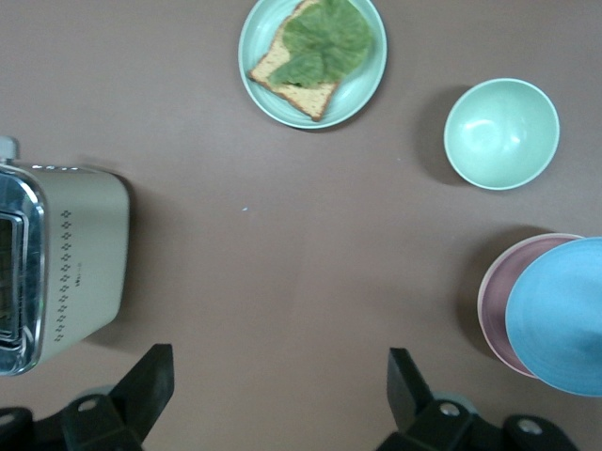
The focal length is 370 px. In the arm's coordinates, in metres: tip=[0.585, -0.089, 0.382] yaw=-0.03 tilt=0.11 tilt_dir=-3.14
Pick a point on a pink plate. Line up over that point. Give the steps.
Pink plate: at (500, 277)
Going straight down, the gripper lands at: (326, 247)
Offset right in the image ~ 0.237 m
Offset up in the image ~ -0.037 m
Image right, in the arm's axes = (cos(yaw), sin(yaw)) = (cos(-0.03), sin(-0.03)) = (1.000, -0.030)
Image up, in the arm's axes = (-sin(yaw), cos(yaw)) = (0.030, 1.000)
Move = offset right * image right + offset up * image up = 0.237 * (1.000, -0.030) + (-0.037) * (0.030, 1.000) = (0.236, -0.044) m
Target = tip + move = (0.585, -0.089) + (0.236, -0.044) = (0.821, -0.133) m
Distance to move = sqrt(0.236**2 + (-0.044)**2) = 0.240 m
Lined up to begin with (within 0.02 m)? 0.240 >= 0.02, so no
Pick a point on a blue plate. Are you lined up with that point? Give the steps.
Blue plate: at (555, 303)
Going straight down, the gripper lands at: (326, 247)
Offset right in the image ~ 0.235 m
Offset up in the image ~ -0.032 m
Image right, in the arm's axes = (cos(yaw), sin(yaw)) = (cos(-0.03), sin(-0.03)) = (1.000, -0.030)
Image up, in the arm's axes = (-sin(yaw), cos(yaw)) = (0.030, 1.000)
Move = offset right * image right + offset up * image up = 0.235 * (1.000, -0.030) + (-0.032) * (0.030, 1.000) = (0.234, -0.039) m
Target = tip + move = (0.585, -0.089) + (0.234, -0.039) = (0.819, -0.128) m
Distance to move = sqrt(0.234**2 + (-0.039)**2) = 0.237 m
Lined up (within 0.02 m)? 0.237 >= 0.02, so no
